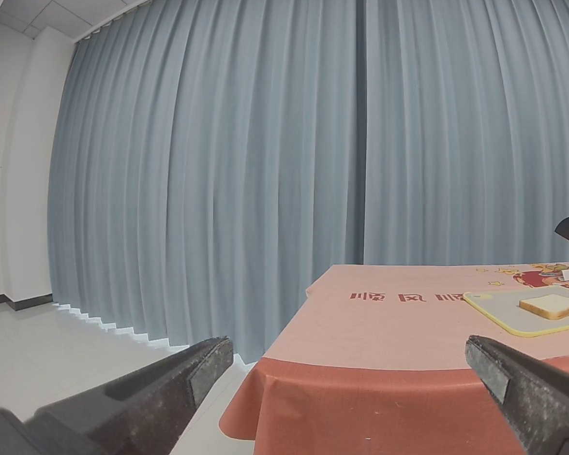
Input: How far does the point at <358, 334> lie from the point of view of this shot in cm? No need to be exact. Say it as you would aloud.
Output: Thirty centimetres.
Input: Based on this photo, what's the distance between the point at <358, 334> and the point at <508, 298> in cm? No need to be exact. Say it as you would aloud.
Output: Thirty-one centimetres.
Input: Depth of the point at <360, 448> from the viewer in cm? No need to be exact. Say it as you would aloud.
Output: Twenty centimetres.
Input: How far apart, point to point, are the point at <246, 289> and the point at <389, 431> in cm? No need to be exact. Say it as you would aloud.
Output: One hundred thirty centimetres.
